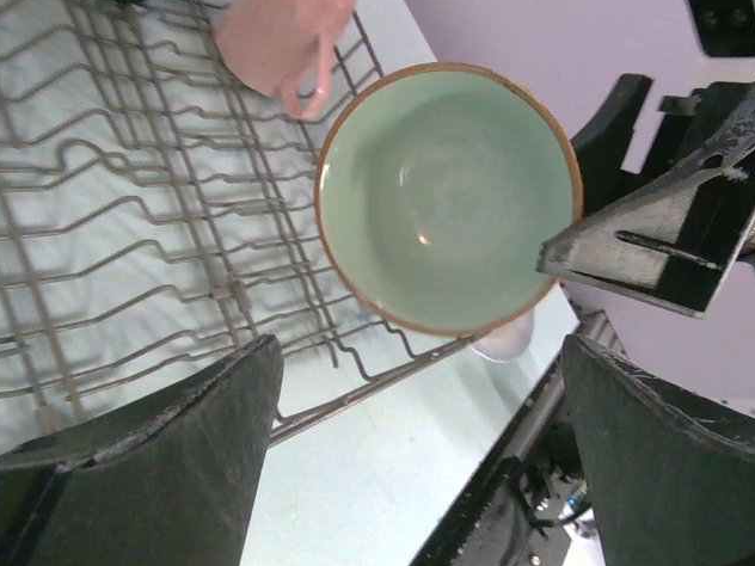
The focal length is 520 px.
If you kept only the pixel columns with index below width / 2, would the part of the dish rack at (120, 245) still be visible?
a) yes
b) no
a) yes

If the dish rack at (120, 245) were pushed directly away from the centre of the photo, which way would it move in the image, left or right?
a) left
b) right
a) left

In the camera view, is neither 'the gripper is right of the pink cup' nor 'the pink cup is left of the gripper' false?
a) no
b) yes
b) yes

